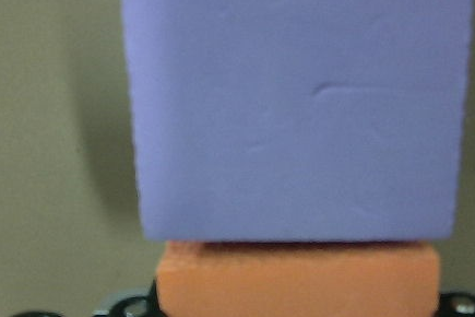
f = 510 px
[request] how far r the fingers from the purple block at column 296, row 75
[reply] 84mm.
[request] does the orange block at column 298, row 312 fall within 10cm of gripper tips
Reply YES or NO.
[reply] YES.
